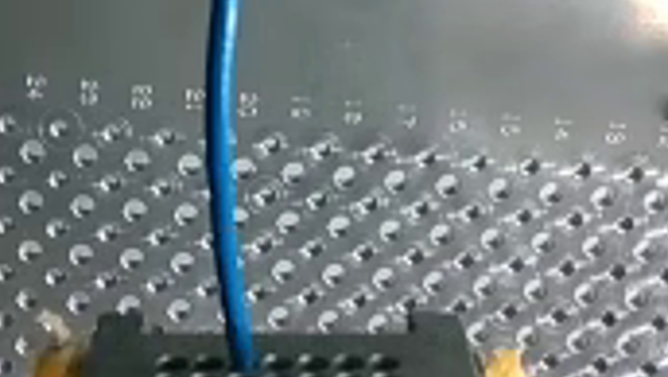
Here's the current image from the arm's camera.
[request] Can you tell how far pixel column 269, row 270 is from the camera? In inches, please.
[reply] about 18.0 in
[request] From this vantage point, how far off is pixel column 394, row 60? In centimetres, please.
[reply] about 43.9 cm
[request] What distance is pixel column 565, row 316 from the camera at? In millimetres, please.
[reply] about 473 mm
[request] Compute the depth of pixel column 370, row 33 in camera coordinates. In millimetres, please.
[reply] about 436 mm
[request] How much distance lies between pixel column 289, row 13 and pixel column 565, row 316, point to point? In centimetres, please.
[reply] about 16.4 cm
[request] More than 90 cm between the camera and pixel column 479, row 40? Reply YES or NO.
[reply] NO
